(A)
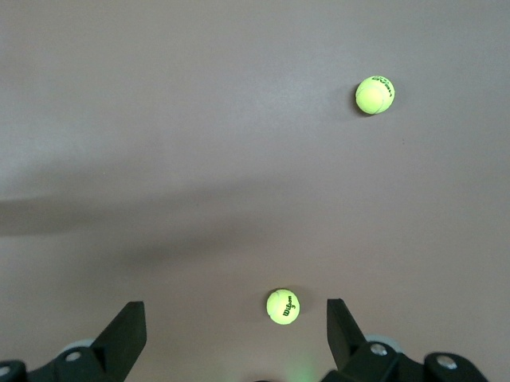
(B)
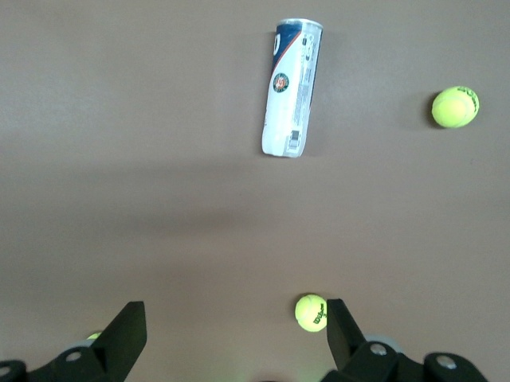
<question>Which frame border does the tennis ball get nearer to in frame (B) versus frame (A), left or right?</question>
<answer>right</answer>
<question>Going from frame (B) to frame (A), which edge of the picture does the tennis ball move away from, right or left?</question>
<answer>right</answer>
